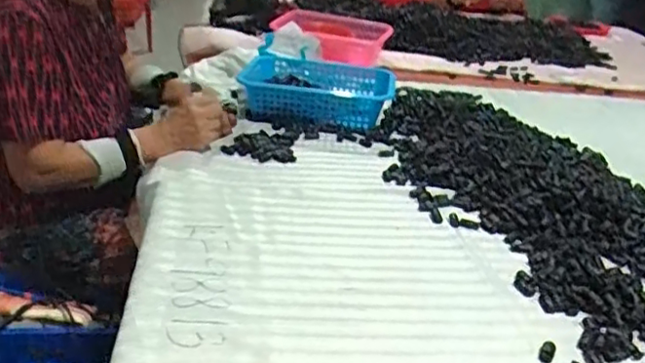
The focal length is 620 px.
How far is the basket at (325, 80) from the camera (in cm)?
128.5
